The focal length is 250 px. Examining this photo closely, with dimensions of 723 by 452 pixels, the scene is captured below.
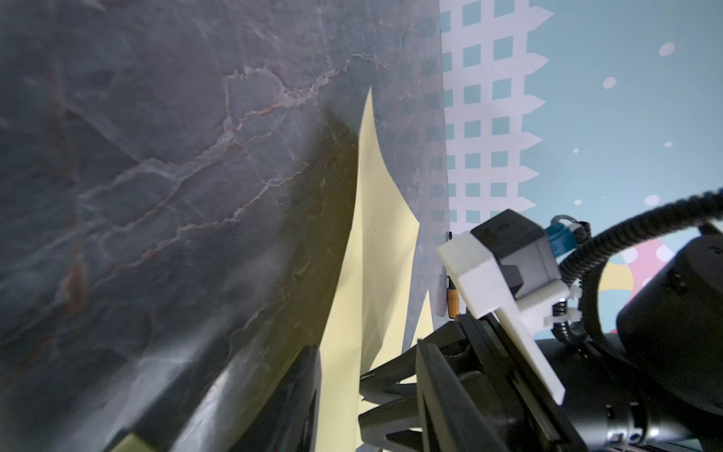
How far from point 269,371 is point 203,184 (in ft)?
0.247

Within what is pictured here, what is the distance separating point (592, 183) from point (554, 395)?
468 mm

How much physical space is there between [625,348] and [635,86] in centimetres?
43.1

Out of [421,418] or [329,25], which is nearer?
[421,418]

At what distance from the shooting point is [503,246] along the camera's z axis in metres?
0.123

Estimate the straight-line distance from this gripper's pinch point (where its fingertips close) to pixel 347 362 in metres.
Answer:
0.076

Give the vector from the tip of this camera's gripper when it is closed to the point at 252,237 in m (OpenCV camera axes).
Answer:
(-0.043, -0.044, 0.001)

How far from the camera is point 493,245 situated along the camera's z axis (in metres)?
0.127

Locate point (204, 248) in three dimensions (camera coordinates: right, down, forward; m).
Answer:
(-0.051, 0.009, 0.080)

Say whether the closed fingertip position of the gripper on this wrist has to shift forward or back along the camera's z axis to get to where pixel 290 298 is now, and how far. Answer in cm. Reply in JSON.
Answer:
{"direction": "forward", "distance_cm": 2.0}

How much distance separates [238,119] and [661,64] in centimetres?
57.9

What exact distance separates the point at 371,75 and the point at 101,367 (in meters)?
0.192

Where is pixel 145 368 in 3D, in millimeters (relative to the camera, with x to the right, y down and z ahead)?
(-59, 37, 67)

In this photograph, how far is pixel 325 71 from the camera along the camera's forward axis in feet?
0.444

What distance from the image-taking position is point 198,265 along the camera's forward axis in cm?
7.9

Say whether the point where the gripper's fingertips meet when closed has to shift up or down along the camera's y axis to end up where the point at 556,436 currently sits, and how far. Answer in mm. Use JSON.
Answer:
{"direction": "down", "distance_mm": 51}

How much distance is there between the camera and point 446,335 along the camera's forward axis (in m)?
0.186

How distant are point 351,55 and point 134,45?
11.9 centimetres

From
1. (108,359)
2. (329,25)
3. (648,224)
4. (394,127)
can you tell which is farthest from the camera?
(394,127)

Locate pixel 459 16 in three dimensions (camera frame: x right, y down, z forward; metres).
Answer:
(0.167, -0.335, 0.445)

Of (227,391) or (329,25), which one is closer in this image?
(227,391)

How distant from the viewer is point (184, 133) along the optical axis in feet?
0.245

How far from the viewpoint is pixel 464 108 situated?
0.497 m

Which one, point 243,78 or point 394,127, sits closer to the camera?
point 243,78

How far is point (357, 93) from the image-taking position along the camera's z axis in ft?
0.547

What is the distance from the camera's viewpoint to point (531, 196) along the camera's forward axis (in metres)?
0.506

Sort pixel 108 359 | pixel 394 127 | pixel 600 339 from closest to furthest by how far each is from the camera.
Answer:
pixel 108 359
pixel 600 339
pixel 394 127
